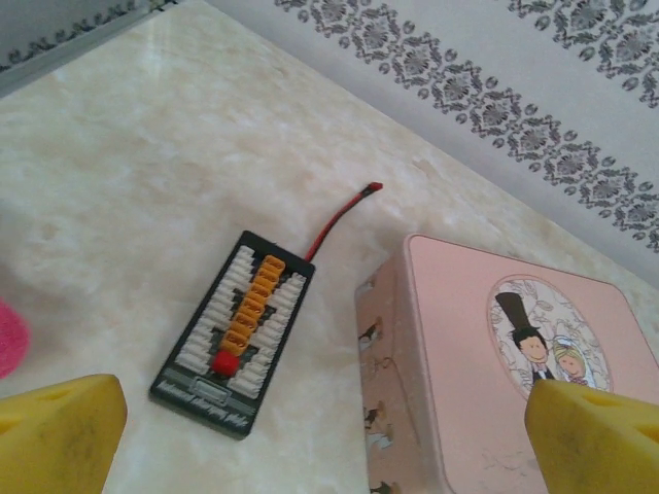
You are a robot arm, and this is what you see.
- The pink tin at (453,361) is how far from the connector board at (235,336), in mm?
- Estimated: 144 mm.
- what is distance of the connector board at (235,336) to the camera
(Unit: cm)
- Its depth is about 27.2 cm.
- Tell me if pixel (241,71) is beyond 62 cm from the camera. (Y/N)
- N
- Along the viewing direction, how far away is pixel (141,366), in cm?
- Pixel (141,366) sits about 26.2 cm away.
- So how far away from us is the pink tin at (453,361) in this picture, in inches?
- I'd say 10.1 in.
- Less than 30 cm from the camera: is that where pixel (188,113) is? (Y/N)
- N
